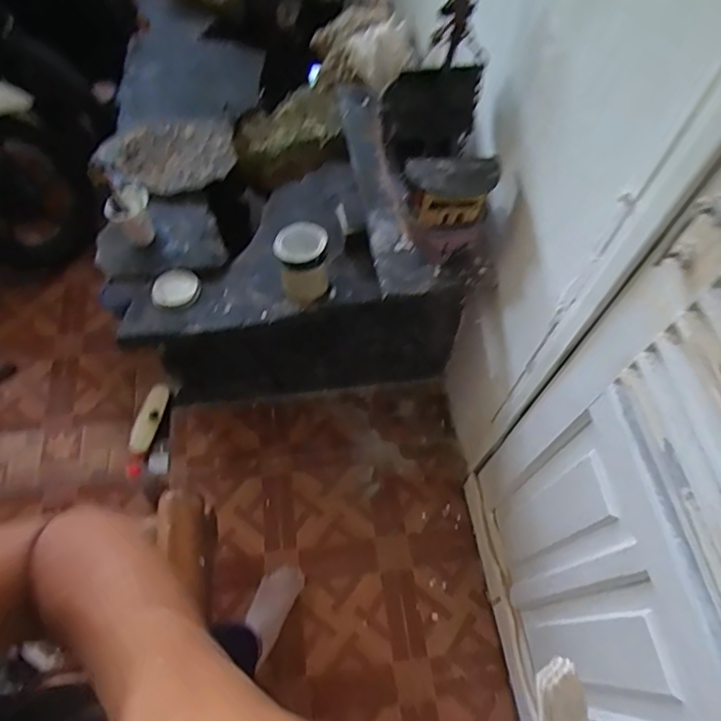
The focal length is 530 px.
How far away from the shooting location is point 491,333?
120.6 cm

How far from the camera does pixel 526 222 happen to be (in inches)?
38.80

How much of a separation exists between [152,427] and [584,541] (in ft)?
4.049

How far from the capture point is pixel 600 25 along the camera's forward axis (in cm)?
69.7

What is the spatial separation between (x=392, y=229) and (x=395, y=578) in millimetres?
898

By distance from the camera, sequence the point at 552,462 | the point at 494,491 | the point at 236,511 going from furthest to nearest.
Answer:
the point at 236,511 > the point at 494,491 > the point at 552,462

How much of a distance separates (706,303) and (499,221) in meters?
0.556

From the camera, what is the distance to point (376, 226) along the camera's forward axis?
1.188 m

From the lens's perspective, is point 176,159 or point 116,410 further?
point 116,410

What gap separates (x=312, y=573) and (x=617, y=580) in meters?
0.844

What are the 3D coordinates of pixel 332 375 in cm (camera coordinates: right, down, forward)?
(-8.2, 4.5, 159.0)

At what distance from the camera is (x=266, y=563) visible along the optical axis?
143.8 cm

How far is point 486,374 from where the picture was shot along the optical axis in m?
1.269

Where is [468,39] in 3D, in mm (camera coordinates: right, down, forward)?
(185, -548, 905)

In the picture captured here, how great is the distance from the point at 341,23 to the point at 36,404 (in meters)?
1.457

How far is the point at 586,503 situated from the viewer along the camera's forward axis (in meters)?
0.866

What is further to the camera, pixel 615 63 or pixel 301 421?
pixel 301 421

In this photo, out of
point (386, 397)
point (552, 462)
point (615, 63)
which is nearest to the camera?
point (615, 63)

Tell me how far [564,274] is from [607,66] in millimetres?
292

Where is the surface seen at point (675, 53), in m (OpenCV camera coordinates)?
(0.340, -0.332, 0.573)

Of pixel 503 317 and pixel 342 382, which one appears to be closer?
pixel 503 317

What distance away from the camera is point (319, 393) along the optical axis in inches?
64.12

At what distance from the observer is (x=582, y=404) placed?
833 mm
